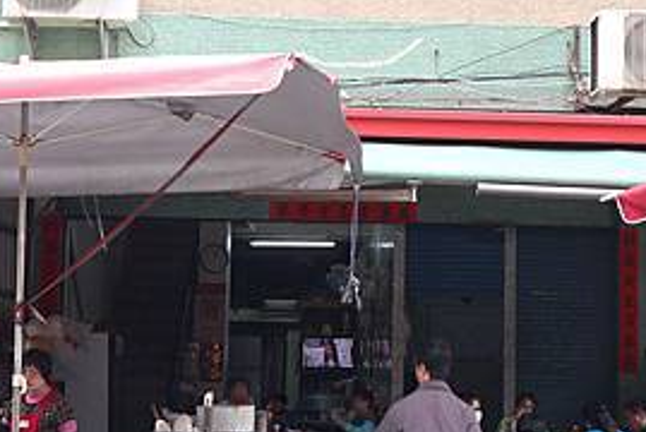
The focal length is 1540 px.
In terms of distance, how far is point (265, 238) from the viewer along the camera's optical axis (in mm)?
16168

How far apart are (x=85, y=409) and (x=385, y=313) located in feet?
10.6

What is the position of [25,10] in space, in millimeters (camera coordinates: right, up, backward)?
(-2372, 1636, -12436)

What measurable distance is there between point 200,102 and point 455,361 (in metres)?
8.35

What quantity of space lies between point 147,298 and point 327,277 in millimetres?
1928

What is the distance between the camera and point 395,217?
15.4 m

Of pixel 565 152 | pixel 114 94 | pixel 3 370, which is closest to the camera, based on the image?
pixel 114 94

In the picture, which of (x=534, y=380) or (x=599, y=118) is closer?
(x=599, y=118)

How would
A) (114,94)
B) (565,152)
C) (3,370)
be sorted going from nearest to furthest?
1. (114,94)
2. (565,152)
3. (3,370)

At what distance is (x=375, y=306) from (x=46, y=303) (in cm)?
339

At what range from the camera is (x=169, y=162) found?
988 cm

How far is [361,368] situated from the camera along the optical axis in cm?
1643

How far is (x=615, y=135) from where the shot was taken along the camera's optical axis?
11954mm

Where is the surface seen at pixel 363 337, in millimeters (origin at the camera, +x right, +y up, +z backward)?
(434, -1287, -16346)

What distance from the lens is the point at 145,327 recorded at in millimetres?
15956

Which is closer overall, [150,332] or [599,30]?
[599,30]

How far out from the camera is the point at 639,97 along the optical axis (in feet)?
40.2

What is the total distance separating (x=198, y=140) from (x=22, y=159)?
135 centimetres

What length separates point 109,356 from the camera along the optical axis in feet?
50.7

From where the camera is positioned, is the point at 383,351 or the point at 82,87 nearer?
the point at 82,87

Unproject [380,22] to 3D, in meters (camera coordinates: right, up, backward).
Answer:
(0.48, 1.59, -12.76)

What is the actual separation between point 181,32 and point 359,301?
443 cm

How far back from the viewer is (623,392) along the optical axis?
15.6 metres
